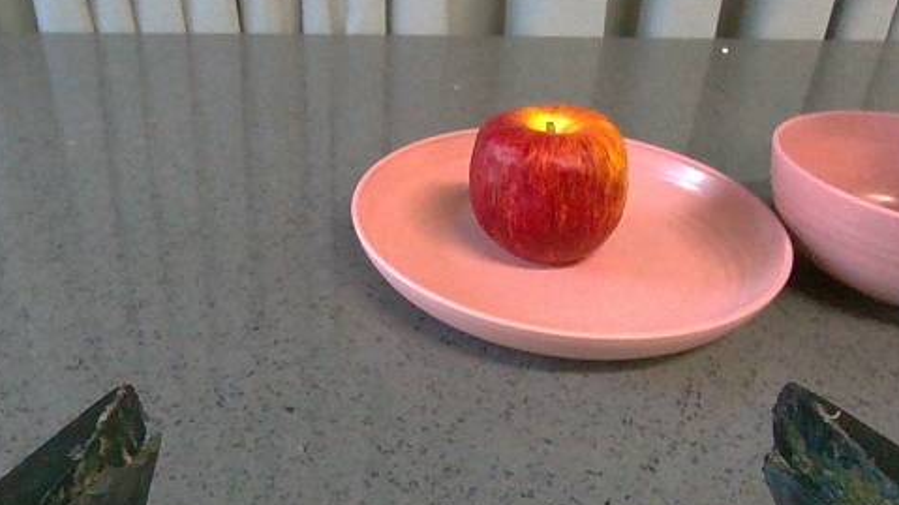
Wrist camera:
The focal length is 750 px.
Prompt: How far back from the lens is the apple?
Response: 0.309 m.

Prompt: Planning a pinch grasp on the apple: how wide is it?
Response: 0.068 m.

